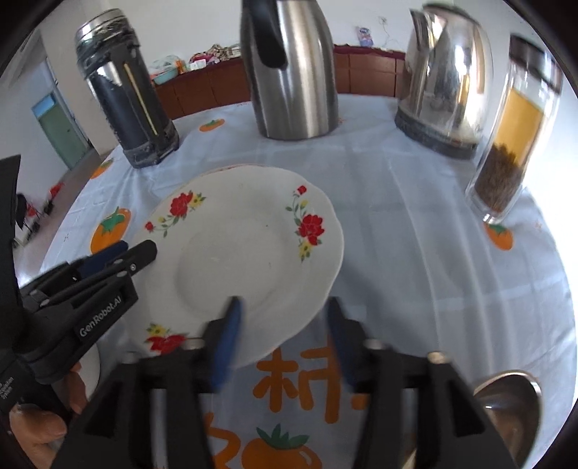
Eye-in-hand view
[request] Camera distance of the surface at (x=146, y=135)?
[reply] approx. 0.289 m
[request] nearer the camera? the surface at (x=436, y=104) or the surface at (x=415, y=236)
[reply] the surface at (x=415, y=236)
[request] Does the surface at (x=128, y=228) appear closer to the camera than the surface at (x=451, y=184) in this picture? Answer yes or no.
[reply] no
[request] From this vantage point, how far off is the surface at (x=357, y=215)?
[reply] approx. 0.201 m
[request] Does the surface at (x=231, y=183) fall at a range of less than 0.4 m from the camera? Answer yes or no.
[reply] yes
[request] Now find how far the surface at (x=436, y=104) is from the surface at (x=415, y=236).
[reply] approx. 0.218 m
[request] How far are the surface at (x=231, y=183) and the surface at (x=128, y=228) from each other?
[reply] approx. 0.176 m
